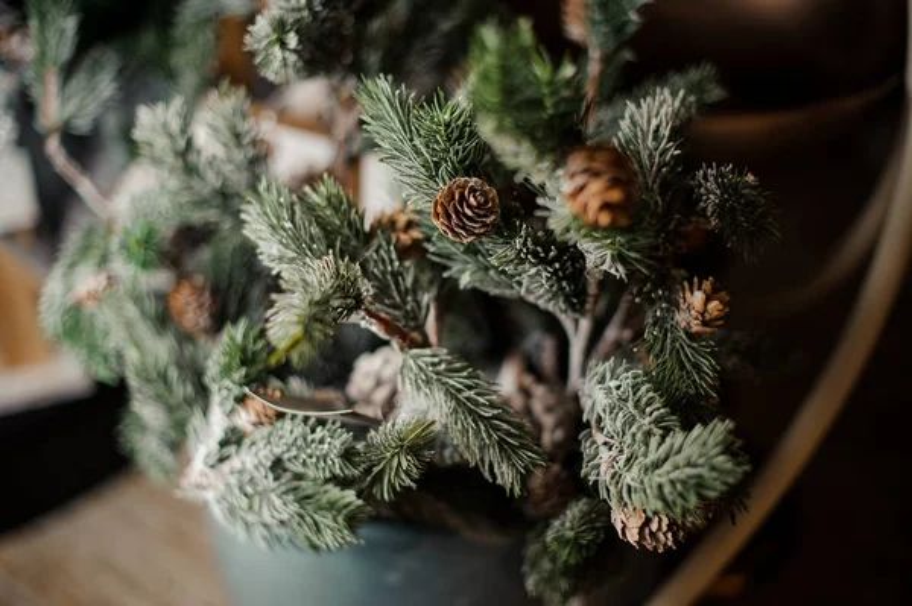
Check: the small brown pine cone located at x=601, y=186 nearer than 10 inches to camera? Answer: No
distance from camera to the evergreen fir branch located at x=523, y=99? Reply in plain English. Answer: Roughly 15.6 inches from the viewpoint.
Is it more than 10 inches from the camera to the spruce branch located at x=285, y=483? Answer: Yes
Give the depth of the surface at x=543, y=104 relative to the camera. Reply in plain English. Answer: Roughly 15.8 inches from the viewpoint.
